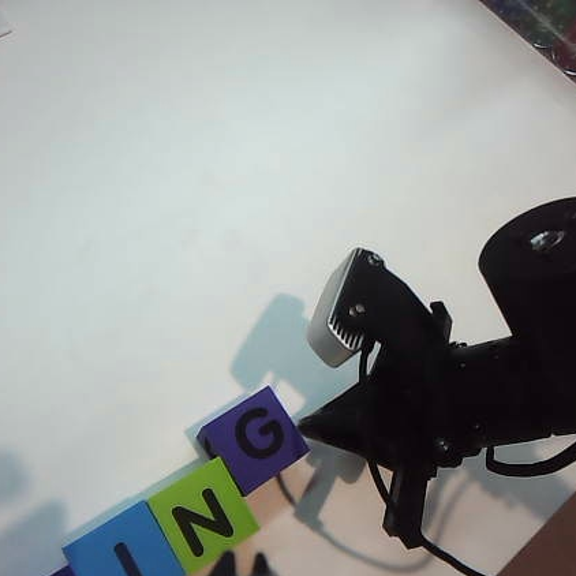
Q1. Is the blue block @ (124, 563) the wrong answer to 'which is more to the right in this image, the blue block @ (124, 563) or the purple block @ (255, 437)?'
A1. yes

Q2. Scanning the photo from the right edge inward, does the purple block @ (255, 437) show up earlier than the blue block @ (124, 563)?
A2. yes

